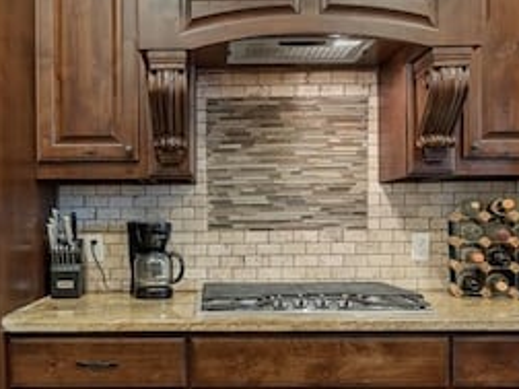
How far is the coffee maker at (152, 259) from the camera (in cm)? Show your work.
Opposite edges: (155, 221), (155, 298)
Physical size ≈ 30.2 cm
Apparent size = 298 - 221 = 77 px
Focal length ≈ 760 px
Depth = focal length × physical size / apparent size = 760 × 30.2 / 77 = 298.1 cm
